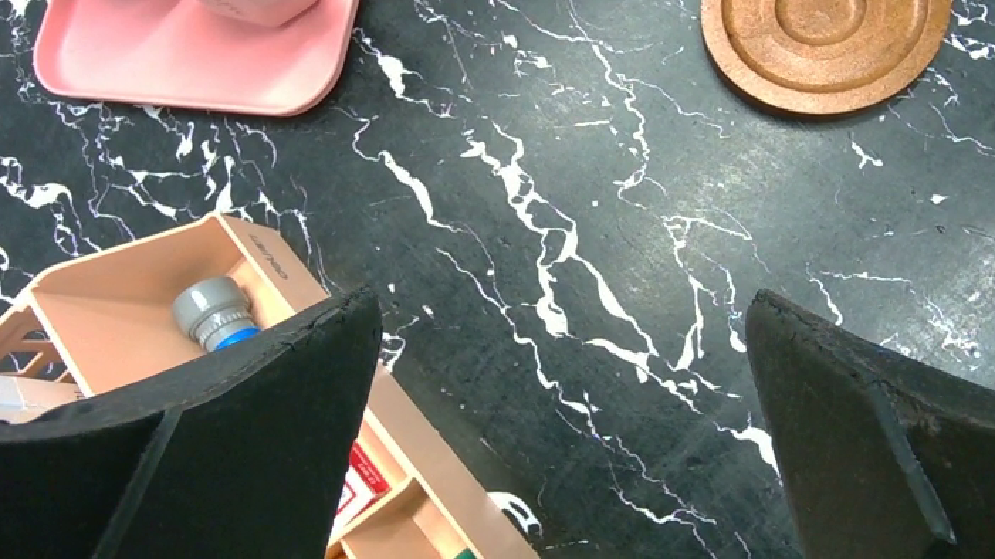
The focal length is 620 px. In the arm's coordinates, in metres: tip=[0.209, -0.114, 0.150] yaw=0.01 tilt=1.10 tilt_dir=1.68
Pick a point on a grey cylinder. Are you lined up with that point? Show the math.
Grey cylinder: at (212, 317)
Going straight down, the gripper lands at: (624, 326)
Offset right in the picture ≈ -0.202 m
Offset up in the picture ≈ 0.005 m
Picture right, in the arm's axes = (cos(yaw), sin(yaw)) = (cos(0.01), sin(0.01)) = (1.000, 0.010)
Picture up, in the arm's axes = (-sin(yaw), cos(yaw)) = (-0.010, 1.000)
Move = offset right × picture right + offset up × picture up = -0.202 × (1.000, 0.010) + 0.005 × (-0.010, 1.000) = (-0.202, 0.003) m
New position = tip + move = (0.209, -0.114) + (-0.202, 0.003) = (0.007, -0.111) m
Length of the move = √((-0.202)² + 0.003²) = 0.202 m
Lined up (within 0.02 m)? 0.202 ≥ 0.02, so no
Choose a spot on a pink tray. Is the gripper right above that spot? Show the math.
Pink tray: at (128, 47)
Going straight down, the gripper lands at: (624, 326)
Offset right in the picture ≈ -0.310 m
Offset up in the picture ≈ 0.175 m
Picture right, in the arm's axes = (cos(yaw), sin(yaw)) = (cos(0.01), sin(0.01)) = (1.000, 0.010)
Picture up, in the arm's axes = (-sin(yaw), cos(yaw)) = (-0.010, 1.000)
Move = offset right × picture right + offset up × picture up = -0.310 × (1.000, 0.010) + 0.175 × (-0.010, 1.000) = (-0.312, 0.172) m
New position = tip + move = (0.209, -0.114) + (-0.312, 0.172) = (-0.103, 0.058) m
Length of the move = √((-0.312)² + 0.172²) = 0.356 m
Lined up (within 0.02 m)? 0.356 ≥ 0.02, so no
